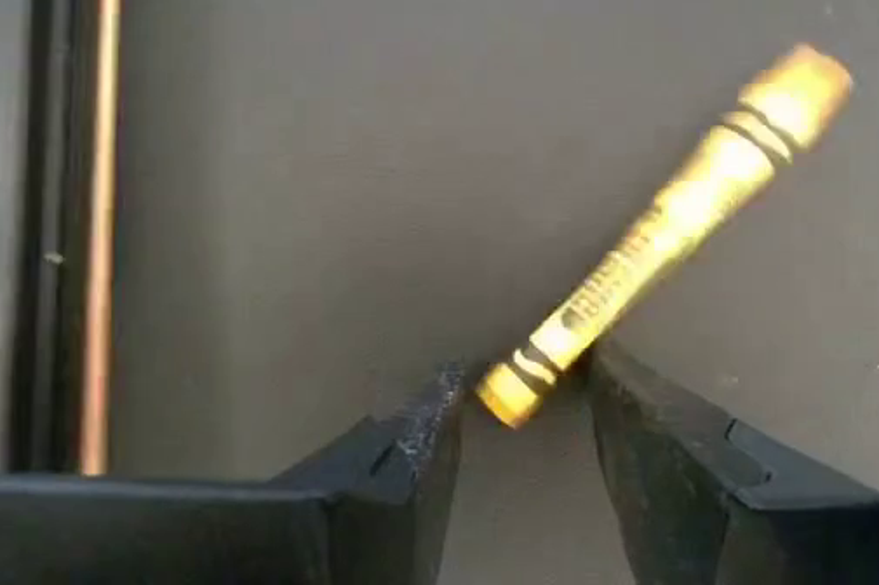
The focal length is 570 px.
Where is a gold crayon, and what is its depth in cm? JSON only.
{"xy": [669, 234], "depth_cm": 9.9}
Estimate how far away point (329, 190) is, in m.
0.102
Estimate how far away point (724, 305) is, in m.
0.104
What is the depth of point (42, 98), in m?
0.094
